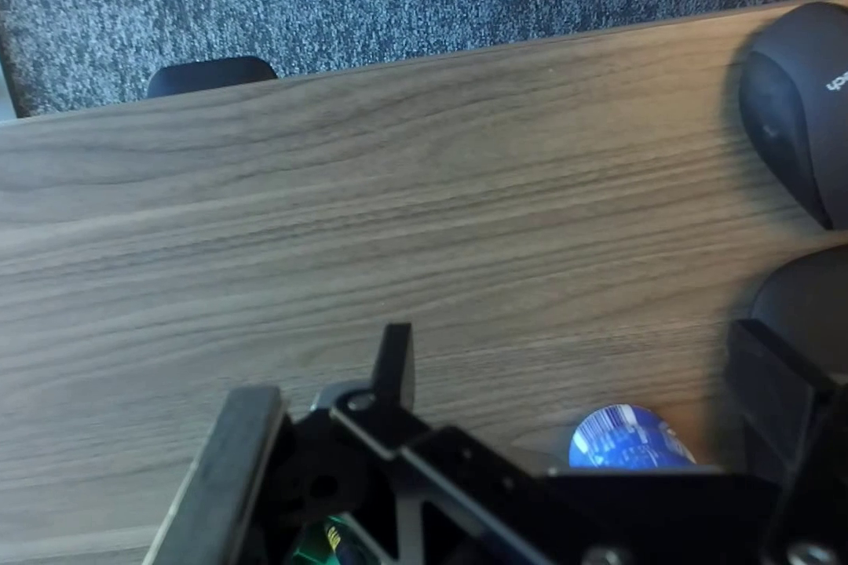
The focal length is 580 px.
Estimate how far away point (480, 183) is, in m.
0.277
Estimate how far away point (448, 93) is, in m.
0.267
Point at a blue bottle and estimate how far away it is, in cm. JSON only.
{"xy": [627, 442], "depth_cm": 26.0}
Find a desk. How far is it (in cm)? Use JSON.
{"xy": [406, 235], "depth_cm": 28.3}
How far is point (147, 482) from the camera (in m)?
0.315
